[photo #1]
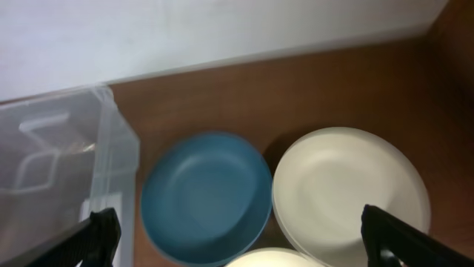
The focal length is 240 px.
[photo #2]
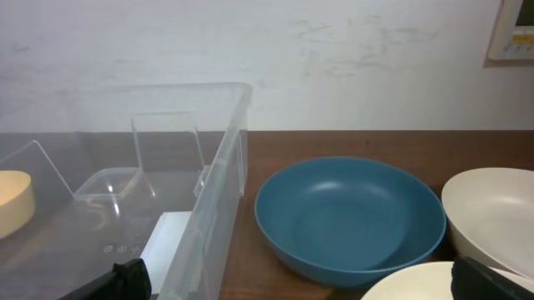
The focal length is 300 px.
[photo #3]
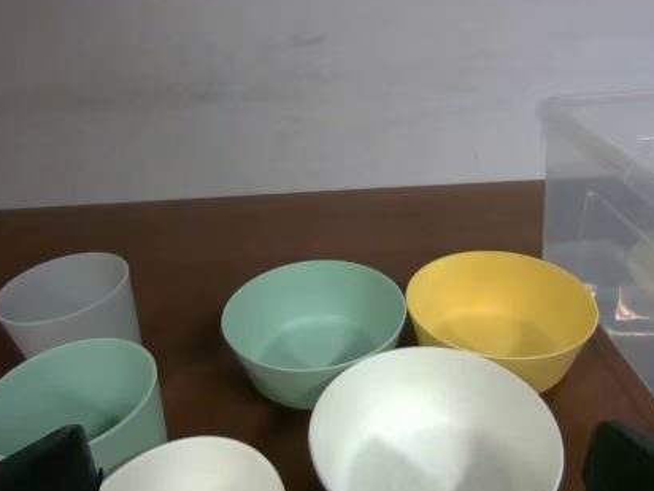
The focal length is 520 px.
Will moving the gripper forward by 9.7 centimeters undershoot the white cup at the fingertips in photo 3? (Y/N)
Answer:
Y
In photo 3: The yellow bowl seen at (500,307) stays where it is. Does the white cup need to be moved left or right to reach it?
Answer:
Right
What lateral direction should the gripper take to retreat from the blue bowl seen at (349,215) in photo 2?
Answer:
Left
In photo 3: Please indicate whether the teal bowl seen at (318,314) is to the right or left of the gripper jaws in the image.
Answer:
Left
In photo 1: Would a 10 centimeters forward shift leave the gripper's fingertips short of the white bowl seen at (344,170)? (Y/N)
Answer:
Y
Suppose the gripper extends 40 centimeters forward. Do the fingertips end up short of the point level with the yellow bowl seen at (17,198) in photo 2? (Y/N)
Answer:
N
